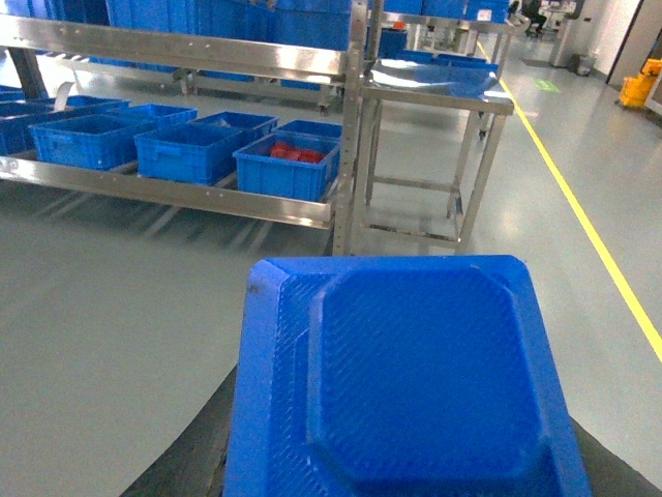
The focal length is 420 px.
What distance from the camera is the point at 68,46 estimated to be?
141.5 cm

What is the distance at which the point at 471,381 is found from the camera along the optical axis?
6.2cm

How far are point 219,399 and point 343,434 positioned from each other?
1.06 inches

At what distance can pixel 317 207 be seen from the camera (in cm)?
162.4

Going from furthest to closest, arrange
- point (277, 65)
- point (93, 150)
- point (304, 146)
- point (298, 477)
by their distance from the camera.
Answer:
point (304, 146), point (93, 150), point (277, 65), point (298, 477)

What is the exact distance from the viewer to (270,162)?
1.564 meters

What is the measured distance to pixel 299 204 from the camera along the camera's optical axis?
5.341 feet

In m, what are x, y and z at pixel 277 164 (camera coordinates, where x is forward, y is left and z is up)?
(1.573, 0.234, 0.357)

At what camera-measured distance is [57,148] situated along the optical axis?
169.7 centimetres

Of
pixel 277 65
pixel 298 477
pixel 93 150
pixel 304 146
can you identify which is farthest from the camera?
pixel 304 146

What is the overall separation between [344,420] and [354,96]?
154.0 centimetres

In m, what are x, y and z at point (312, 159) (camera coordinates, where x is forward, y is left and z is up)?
(1.888, 0.122, 0.447)

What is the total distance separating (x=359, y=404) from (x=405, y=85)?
5.461 ft

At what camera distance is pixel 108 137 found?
1701 mm

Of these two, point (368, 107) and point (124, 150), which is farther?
point (124, 150)

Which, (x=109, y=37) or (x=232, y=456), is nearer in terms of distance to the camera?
(x=232, y=456)

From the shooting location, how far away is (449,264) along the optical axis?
68 millimetres

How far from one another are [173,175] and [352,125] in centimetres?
77.4

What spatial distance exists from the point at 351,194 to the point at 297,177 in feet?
0.860

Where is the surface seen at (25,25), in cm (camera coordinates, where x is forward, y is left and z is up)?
(141.0, 106.1, 79.0)

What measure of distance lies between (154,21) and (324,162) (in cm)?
73.9

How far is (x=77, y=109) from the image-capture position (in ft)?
6.826
